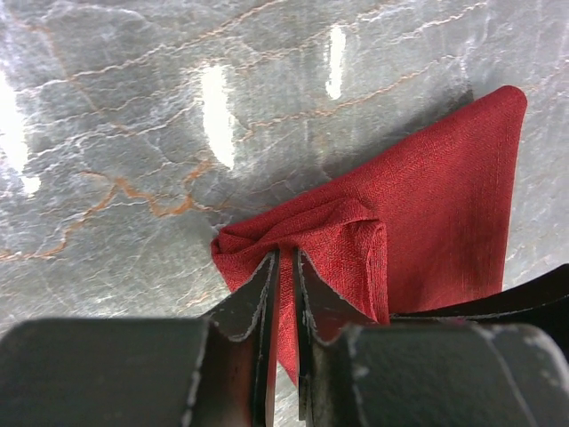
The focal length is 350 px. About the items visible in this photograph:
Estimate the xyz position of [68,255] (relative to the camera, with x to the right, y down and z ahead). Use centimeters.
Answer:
(-8.3, 1.5, 13.0)

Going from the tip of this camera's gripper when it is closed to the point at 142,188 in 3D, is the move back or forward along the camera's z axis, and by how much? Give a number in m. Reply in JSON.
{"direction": "back", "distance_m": 0.019}

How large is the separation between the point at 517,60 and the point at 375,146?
0.098m

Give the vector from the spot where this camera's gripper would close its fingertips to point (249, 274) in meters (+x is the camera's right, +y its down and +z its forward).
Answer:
(-0.016, 0.008, 0.005)

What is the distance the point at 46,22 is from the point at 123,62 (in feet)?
0.068

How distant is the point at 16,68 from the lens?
0.324 feet

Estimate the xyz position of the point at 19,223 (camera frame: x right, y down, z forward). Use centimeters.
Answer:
(-9.2, 0.3, 11.8)

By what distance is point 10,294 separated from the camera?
0.416 ft

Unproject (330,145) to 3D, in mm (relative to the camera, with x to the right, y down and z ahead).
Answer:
(19, -32, 159)

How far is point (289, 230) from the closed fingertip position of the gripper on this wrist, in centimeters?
1.2

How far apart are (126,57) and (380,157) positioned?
0.116m

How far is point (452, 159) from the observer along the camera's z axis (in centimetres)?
19.4

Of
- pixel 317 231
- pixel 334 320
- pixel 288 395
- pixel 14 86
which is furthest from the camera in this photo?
pixel 288 395

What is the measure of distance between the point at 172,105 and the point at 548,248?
0.356m

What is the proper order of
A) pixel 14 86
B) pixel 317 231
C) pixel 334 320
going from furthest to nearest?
pixel 317 231 > pixel 14 86 > pixel 334 320

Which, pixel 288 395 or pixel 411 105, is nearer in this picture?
pixel 411 105

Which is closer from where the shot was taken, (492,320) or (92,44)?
(92,44)

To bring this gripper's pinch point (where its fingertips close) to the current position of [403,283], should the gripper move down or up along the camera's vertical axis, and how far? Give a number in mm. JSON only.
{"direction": "down", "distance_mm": 27}

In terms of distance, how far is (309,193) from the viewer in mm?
159

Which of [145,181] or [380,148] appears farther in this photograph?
[380,148]

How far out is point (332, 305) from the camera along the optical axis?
0.295ft

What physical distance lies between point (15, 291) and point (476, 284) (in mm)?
287

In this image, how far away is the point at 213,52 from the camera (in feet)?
0.394

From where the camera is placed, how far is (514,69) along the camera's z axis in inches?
7.51

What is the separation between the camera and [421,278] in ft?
0.791

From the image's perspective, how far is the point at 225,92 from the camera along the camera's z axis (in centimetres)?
12.8

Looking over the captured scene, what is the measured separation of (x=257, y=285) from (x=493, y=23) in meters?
0.171
